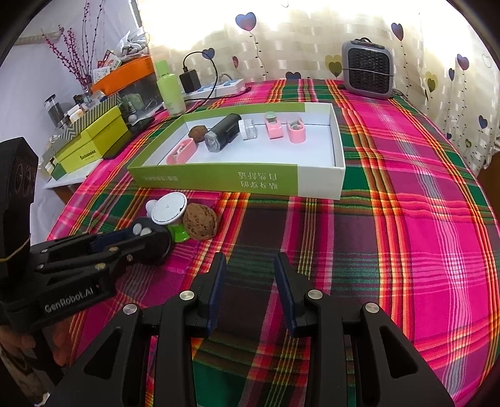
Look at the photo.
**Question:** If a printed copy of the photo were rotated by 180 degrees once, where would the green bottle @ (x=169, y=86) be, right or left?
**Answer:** right

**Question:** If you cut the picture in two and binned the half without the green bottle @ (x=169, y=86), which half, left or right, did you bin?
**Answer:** right

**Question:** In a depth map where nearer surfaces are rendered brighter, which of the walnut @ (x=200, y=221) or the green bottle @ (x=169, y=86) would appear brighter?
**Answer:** the walnut

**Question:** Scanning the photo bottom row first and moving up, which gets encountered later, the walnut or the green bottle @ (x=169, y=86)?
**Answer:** the green bottle

